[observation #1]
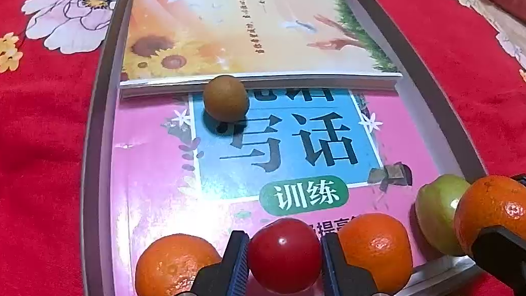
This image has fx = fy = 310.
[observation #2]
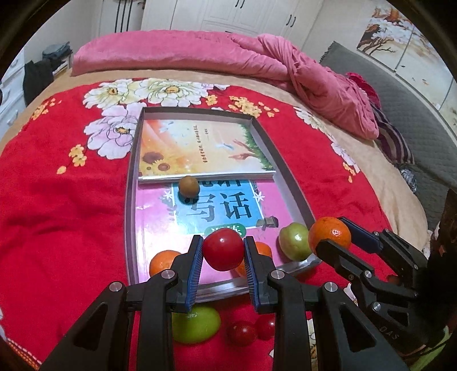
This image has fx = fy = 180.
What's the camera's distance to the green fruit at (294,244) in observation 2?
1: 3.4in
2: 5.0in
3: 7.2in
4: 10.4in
3: 7.2in
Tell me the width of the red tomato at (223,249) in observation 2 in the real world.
1.1in
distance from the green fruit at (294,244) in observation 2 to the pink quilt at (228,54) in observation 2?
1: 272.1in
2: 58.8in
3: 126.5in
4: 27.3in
4: 27.3in
